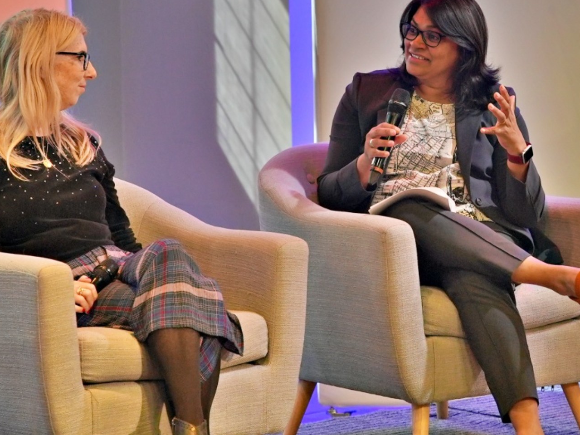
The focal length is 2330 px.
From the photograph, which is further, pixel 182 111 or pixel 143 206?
pixel 182 111

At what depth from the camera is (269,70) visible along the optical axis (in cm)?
896

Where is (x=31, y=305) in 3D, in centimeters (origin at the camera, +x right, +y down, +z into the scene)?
(-55, 19, 494)

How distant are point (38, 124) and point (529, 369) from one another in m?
1.45

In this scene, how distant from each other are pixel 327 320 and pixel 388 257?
53 cm

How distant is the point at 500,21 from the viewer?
894 centimetres

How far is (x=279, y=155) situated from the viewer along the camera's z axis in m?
7.31

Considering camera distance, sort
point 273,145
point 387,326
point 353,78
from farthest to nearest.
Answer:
point 273,145, point 353,78, point 387,326

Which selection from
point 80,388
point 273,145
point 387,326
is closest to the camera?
point 80,388

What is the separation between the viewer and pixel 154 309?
5.20 meters

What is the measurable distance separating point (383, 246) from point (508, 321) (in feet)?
1.30

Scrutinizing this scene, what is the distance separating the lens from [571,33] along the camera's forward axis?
30.3ft

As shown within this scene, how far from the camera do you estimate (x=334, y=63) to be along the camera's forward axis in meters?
8.25

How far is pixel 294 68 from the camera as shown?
9.10m

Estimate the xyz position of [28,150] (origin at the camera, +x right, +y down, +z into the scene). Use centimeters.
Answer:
(-65, -17, 583)

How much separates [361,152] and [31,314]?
216 cm

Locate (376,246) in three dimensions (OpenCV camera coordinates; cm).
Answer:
(23, 8, 612)

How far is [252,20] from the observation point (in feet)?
28.9

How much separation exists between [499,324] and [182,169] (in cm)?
264

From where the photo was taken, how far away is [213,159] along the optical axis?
868cm

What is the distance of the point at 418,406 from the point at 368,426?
4.60 ft

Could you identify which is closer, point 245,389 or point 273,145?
point 245,389
